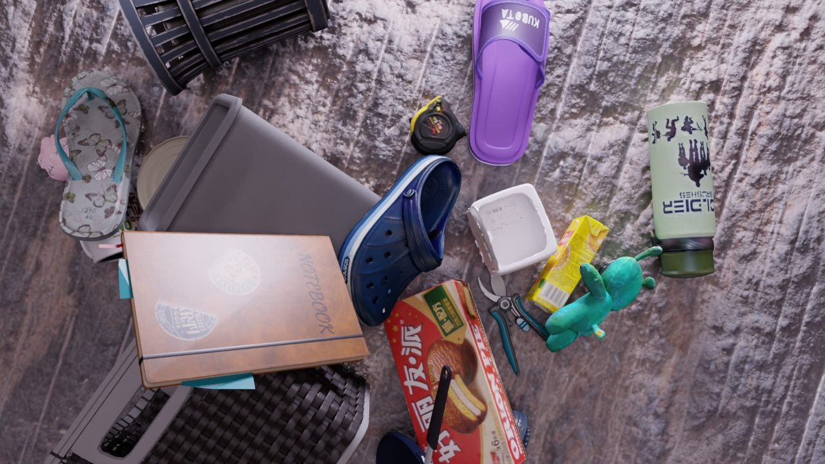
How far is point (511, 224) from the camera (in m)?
0.71
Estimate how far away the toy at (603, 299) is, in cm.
77.5
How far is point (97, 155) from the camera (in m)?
0.73
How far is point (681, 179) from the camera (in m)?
0.76
